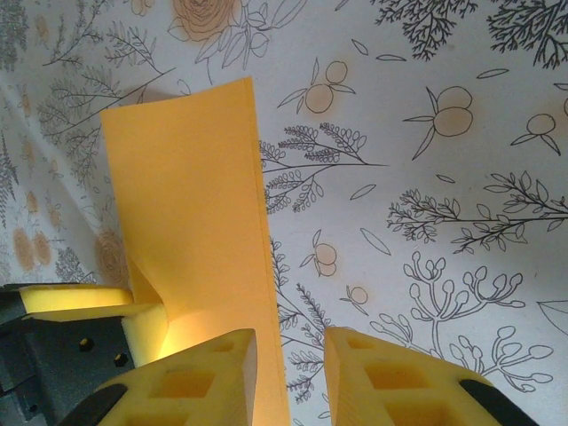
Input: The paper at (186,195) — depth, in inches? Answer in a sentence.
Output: The range from the camera to the paper at (186,195) is 6.9 inches.
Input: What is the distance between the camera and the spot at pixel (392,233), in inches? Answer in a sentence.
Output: The depth of the spot at pixel (392,233) is 4.8 inches.
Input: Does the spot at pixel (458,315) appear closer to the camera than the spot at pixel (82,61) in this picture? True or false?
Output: true
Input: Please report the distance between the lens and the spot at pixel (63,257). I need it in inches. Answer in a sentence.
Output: From the lens, the spot at pixel (63,257) is about 10.6 inches away.
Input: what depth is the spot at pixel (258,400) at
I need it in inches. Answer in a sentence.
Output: In camera coordinates, the spot at pixel (258,400) has a depth of 6.8 inches.
